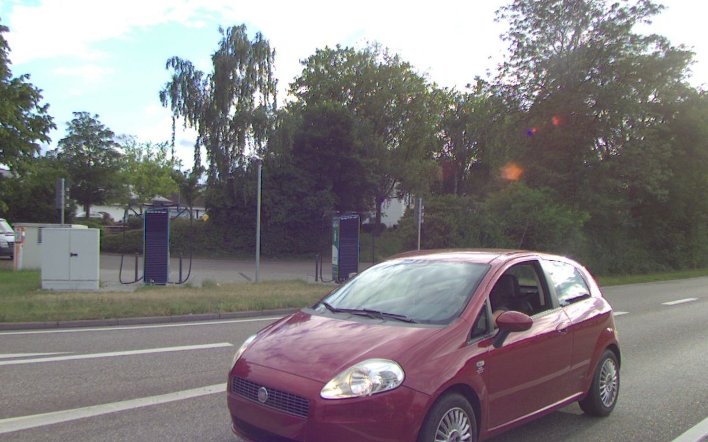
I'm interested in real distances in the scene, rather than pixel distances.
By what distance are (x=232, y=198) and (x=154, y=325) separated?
83.8 ft

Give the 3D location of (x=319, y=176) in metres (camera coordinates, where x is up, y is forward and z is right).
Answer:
(2.78, 37.34, -2.33)

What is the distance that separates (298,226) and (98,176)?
59.8ft

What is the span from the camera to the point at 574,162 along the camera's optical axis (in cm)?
3482

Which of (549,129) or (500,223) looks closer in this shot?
(500,223)

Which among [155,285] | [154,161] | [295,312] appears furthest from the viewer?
[154,161]

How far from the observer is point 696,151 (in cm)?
4066

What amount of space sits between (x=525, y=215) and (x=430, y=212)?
5944mm

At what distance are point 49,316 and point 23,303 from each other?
242 centimetres

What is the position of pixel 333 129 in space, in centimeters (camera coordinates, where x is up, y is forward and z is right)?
(595, 3926, -152)

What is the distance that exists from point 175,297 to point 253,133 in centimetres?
2524

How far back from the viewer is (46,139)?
71.5 ft

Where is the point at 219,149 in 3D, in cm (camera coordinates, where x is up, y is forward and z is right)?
(419, 3386, -813)

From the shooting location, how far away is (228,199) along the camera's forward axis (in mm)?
34479

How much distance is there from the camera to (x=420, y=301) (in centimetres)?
556

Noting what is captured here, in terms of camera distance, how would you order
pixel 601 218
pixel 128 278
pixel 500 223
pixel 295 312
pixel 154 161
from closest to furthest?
1. pixel 295 312
2. pixel 128 278
3. pixel 500 223
4. pixel 601 218
5. pixel 154 161

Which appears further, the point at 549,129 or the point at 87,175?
the point at 87,175

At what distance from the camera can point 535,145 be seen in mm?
36253

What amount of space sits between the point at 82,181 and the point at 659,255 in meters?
42.4

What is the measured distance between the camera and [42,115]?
21.6 m

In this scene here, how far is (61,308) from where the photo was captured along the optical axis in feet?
34.5

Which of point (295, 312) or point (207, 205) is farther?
point (207, 205)

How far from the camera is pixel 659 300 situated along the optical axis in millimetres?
17188
